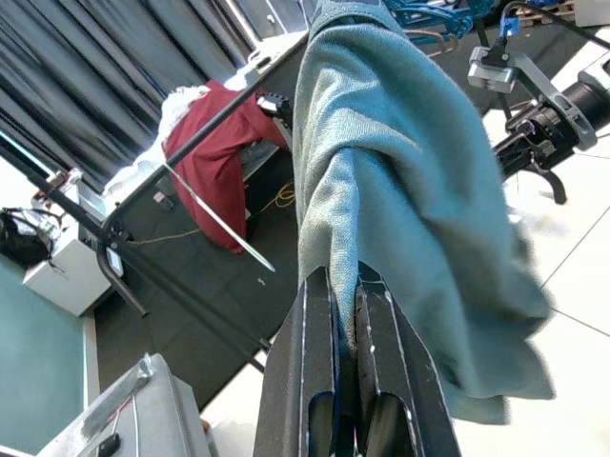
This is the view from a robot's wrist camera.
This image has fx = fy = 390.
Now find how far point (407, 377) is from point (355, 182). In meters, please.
About 0.061 meters.
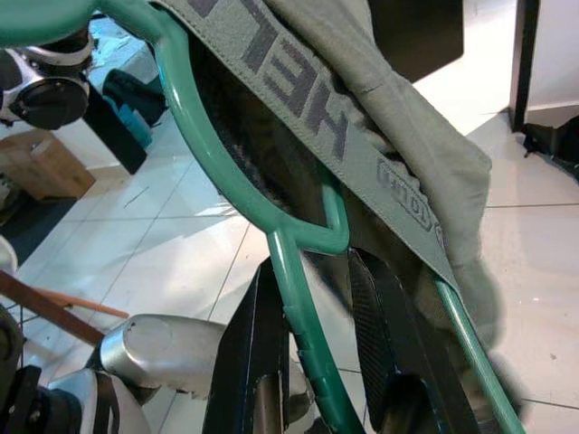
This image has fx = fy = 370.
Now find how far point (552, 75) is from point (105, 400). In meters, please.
About 1.198 meters.
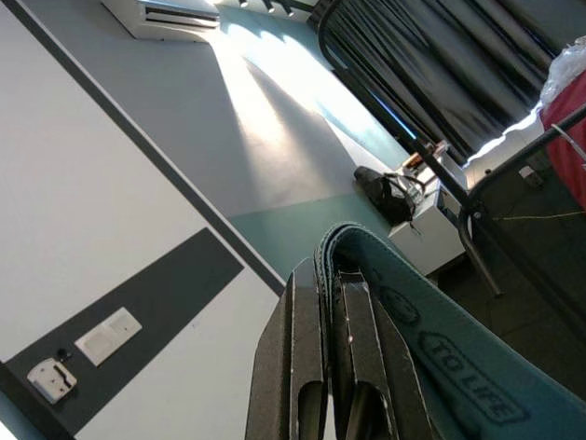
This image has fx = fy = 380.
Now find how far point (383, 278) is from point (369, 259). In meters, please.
About 0.007 meters.
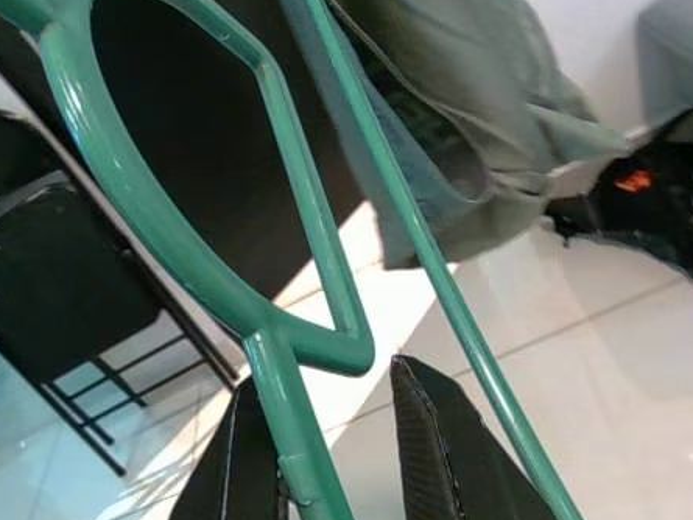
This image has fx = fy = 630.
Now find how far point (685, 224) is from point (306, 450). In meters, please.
About 1.077 meters.
